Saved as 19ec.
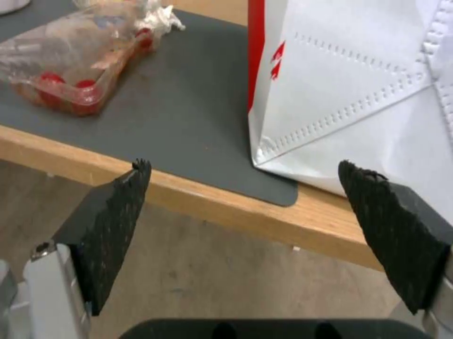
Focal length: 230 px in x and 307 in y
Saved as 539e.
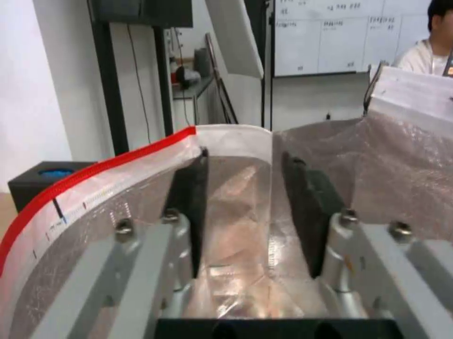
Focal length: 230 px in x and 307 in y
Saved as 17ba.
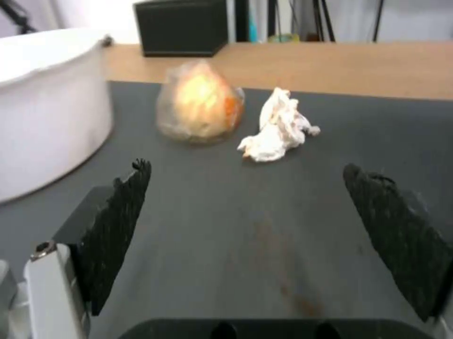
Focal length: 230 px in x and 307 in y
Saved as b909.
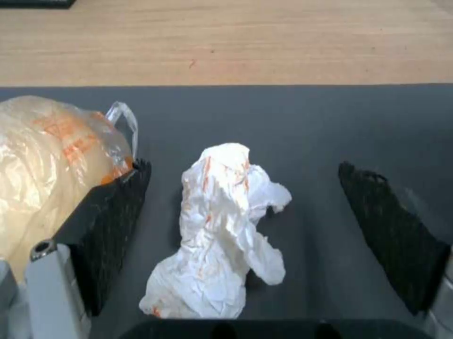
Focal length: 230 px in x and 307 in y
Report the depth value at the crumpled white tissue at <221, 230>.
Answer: It's roughly 101 mm from the lens.
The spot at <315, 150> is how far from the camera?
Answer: It's 170 mm away.
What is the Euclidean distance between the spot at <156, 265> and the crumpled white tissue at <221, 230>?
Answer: ~43 mm
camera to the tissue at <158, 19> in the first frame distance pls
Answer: Somewhere near 394 mm.
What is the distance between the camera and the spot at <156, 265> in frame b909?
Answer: Roughly 120 mm.
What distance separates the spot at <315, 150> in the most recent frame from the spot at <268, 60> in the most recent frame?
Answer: Estimated: 107 mm.
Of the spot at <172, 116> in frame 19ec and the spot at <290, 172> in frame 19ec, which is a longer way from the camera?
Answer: The spot at <172, 116> in frame 19ec sits farther back.
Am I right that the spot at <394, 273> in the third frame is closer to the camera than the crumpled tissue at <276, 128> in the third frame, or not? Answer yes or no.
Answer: yes
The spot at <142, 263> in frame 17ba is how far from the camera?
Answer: About 172 mm from the camera.
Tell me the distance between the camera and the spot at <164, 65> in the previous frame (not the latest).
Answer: Looks like 529 mm.
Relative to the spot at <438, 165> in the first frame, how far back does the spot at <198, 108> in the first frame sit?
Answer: The gap is 106 mm.
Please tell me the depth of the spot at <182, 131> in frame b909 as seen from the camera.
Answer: I'd estimate 175 mm.
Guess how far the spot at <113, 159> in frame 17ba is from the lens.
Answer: The camera is 267 mm from the spot at <113, 159> in frame 17ba.
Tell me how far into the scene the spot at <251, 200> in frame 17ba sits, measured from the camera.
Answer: 206 mm or so.
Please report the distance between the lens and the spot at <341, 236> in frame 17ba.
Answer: Roughly 174 mm from the viewpoint.
